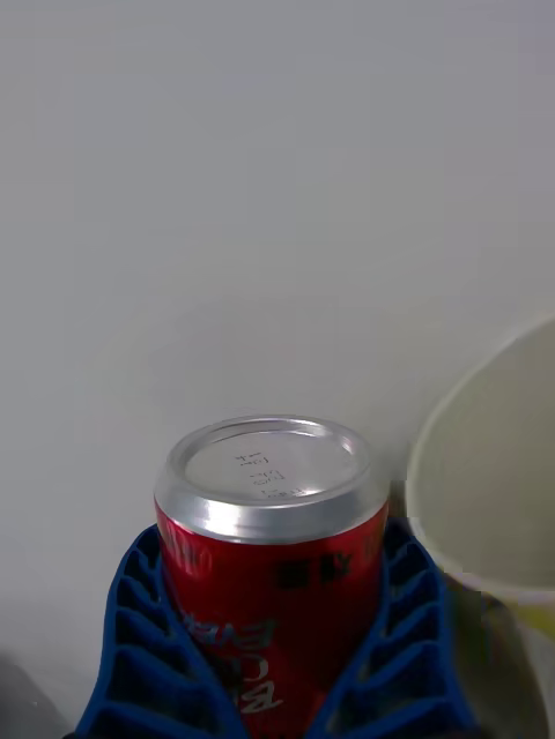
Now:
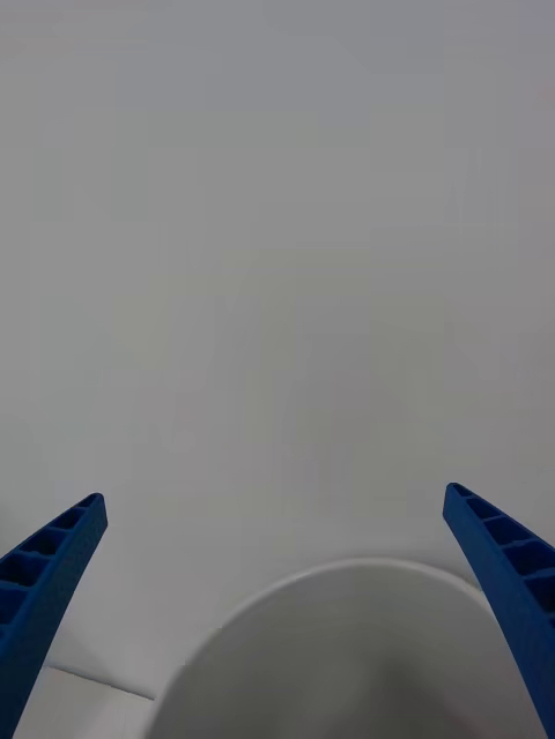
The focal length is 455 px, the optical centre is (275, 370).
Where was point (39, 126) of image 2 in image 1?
out of view
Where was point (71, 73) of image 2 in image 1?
out of view
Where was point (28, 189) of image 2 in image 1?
out of view
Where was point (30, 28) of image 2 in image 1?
out of view
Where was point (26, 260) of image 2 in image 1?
out of view
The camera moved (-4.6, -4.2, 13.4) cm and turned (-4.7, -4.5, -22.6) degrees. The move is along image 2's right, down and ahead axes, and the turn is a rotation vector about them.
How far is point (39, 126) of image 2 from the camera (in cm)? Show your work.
Same point in image 1: out of view, so can't triangulate
Depth ≈ 31.6 cm
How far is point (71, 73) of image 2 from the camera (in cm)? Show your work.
Same point in image 1: out of view, so can't triangulate
Depth ≈ 29.3 cm
